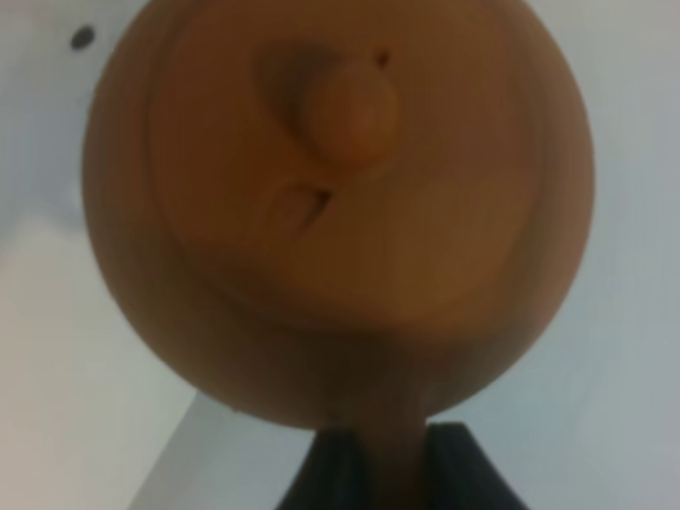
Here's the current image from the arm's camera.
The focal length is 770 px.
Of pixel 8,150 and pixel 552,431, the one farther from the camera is pixel 552,431.
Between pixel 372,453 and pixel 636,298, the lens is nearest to pixel 372,453.
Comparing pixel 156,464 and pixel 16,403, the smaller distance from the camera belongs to pixel 16,403.
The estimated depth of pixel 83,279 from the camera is 28.6 centimetres.
